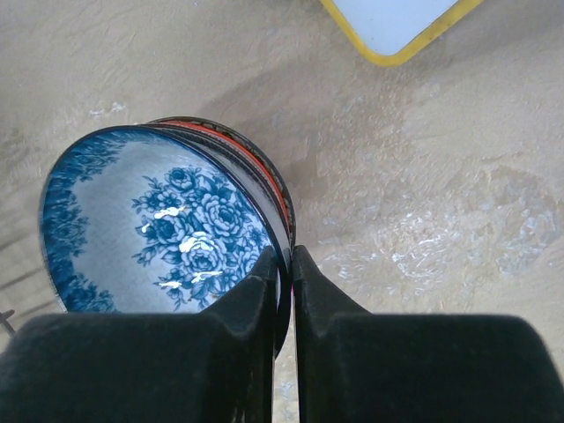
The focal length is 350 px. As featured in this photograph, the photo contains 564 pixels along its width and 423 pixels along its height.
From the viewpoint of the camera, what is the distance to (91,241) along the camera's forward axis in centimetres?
16.5

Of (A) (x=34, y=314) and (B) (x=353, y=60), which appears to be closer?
(B) (x=353, y=60)

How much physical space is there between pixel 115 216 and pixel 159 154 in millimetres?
45

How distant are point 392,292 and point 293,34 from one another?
18.3 centimetres

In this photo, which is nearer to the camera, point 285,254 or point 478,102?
point 285,254

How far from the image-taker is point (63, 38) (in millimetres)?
224

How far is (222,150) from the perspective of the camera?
0.452 ft

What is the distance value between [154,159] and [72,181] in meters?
0.037

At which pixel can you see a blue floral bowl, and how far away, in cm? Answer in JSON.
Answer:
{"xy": [151, 229], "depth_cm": 17.3}

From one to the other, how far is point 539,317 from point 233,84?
0.263 metres

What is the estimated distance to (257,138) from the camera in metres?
0.228

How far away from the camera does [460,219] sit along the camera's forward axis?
0.227m

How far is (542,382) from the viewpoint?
0.100 ft

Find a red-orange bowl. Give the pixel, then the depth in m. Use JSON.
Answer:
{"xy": [269, 172], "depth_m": 0.162}

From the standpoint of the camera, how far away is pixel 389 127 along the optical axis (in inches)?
8.47

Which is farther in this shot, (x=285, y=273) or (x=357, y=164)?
(x=357, y=164)

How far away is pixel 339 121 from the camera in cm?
21.8

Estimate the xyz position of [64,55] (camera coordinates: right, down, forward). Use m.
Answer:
(-0.148, -0.107, 0.227)

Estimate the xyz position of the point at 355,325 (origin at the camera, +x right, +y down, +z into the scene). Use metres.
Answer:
(0.007, 0.012, 0.038)
